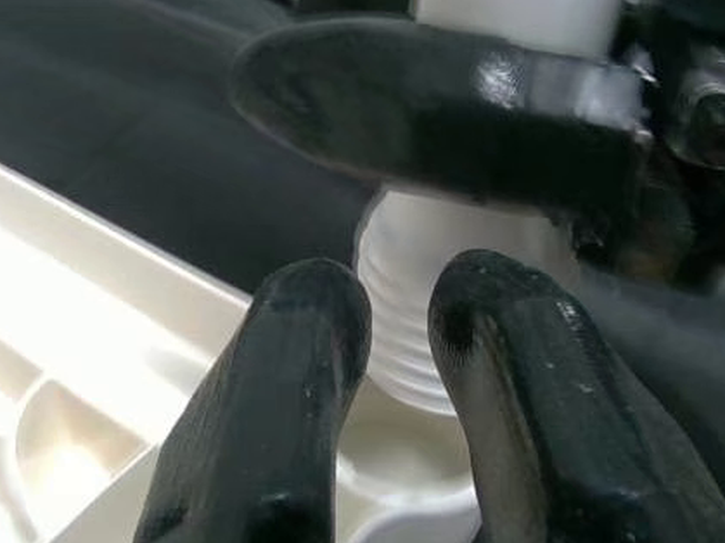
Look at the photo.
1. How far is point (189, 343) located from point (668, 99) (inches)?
Straight line: 4.8 inches.
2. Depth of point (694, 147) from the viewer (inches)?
Its depth is about 3.9 inches.
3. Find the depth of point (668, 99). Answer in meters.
Depth: 0.104 meters.
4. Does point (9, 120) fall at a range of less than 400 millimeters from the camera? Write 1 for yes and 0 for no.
1
